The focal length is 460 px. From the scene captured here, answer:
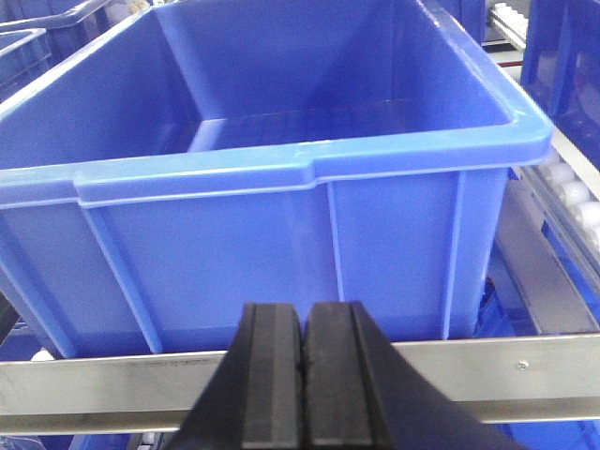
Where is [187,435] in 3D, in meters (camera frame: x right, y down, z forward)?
(-0.017, 0.034, 0.070)

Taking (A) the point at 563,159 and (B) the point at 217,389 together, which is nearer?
(B) the point at 217,389

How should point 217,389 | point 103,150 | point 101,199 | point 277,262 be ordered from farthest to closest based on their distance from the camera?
point 103,150
point 277,262
point 101,199
point 217,389

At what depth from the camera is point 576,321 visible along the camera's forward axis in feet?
1.014

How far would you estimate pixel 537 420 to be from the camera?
345 millimetres

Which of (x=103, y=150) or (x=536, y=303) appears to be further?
(x=103, y=150)

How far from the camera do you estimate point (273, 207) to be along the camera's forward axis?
253 millimetres

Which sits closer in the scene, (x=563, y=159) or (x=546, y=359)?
(x=546, y=359)

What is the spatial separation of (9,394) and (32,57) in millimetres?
430

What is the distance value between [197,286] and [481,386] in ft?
0.692

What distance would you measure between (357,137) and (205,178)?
0.401 metres

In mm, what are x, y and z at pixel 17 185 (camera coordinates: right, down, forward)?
(-149, -13, 247)

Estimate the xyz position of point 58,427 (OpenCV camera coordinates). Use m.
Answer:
(-0.191, 0.173, 0.371)

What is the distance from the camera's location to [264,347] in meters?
0.092

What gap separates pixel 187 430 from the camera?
7.1 centimetres

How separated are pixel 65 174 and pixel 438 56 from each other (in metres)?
0.296

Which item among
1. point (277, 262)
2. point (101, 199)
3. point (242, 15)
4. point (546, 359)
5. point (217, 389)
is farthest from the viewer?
point (242, 15)

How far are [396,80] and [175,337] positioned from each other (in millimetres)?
463

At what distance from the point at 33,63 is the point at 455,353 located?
595mm

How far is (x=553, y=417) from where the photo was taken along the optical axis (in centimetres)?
34.6

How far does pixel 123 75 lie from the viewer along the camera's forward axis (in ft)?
1.713

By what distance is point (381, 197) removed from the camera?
0.251m

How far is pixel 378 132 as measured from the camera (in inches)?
23.96
